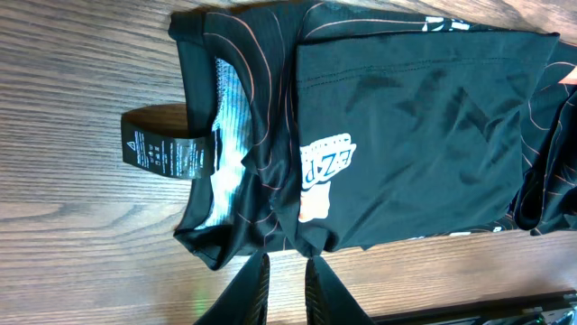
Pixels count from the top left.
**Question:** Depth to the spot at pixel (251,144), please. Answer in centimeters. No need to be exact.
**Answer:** About 18 cm from the camera.

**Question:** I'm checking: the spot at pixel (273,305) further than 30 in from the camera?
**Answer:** No

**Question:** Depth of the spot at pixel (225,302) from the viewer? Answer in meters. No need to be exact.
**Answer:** Approximately 0.06 m.

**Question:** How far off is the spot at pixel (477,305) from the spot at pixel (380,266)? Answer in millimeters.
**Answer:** Roughly 261 mm in a straight line.

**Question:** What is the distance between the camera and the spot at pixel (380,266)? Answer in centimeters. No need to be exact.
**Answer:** Depth: 31 cm.

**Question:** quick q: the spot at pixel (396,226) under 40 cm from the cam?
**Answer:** Yes

